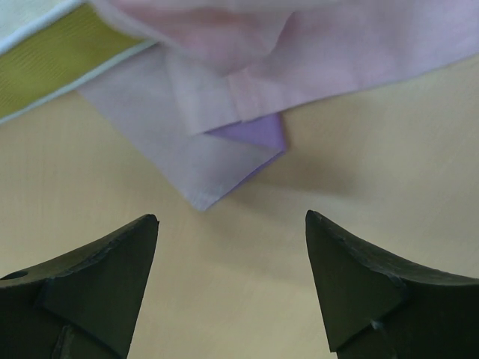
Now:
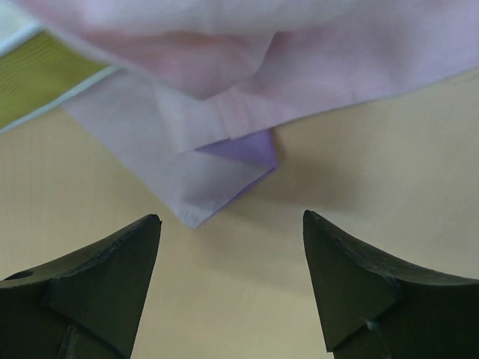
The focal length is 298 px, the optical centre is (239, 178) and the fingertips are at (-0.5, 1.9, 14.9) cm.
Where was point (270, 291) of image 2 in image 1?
[271, 282]
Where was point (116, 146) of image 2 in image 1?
[129, 131]
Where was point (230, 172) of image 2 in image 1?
[239, 156]
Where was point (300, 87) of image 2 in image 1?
[309, 72]
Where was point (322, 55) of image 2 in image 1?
[331, 40]
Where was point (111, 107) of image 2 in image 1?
[125, 92]
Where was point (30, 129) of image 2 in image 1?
[46, 113]
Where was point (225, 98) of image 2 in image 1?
[238, 81]
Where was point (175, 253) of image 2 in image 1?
[182, 238]
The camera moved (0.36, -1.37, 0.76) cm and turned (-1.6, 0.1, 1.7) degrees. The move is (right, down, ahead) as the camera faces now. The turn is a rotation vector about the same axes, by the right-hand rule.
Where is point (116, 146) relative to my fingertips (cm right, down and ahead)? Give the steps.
In image 1: (129, 131)
Lens distortion: small
With the camera's turn undone = (129, 131) rotated by (1.6, -0.1, -1.7) degrees = (126, 126)
Shift in y = 126 - 146 = -20 px
Pixels from centre = 126 - 178 = -52 px
Depth = (focal length · move down - pixels from centre · move ahead) / shift = (298 · (-1.37) - (-52) · 0.76) / (-20) = (-408.26 - (-39.52)) / (-20) = -368.74 / (-20) = 18.4 cm
Right of the camera = (x - centre x) · depth / focal length = (116 - 239) · 18.4 / 298 = -7.6 cm
Down from the camera = (y - centre y) · depth / focal length = (146 - 178) · 18.4 / 298 = -2.0 cm
From the fingertips = (right, down, depth) - fingertips = (-7.6, -2.0, 18.4) - (-0.5, 1.9, 14.9) = (-7.1, -3.9, 3.5) cm
Between the fingers? no
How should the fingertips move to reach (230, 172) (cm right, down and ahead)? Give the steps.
In image 1: (239, 156)
Lens distortion: small
With the camera's turn undone = (239, 156) rotated by (1.6, -0.1, -1.7) degrees = (238, 148)
Shift in y = 148 - 172 = -24 px
Pixels from centre = 148 - 178 = -30 px
Depth = (focal length · move down - pixels from centre · move ahead) / shift = (298 · (-1.37) - (-30) · 0.76) / (-24) = (-408.26 - (-22.8)) / (-24) = -385.46 / (-24) = 16.1 cm
Right of the camera = (x - centre x) · depth / focal length = (230 - 239) · 16.1 / 298 = -0.5 cm
Down from the camera = (y - centre y) · depth / focal length = (172 - 178) · 16.1 / 298 = -0.3 cm
From the fingertips = (right, down, depth) - fingertips = (-0.5, -0.3, 16.1) - (-0.5, 1.9, 14.9) = (0.0, -2.2, 1.2) cm
Between the fingers? no
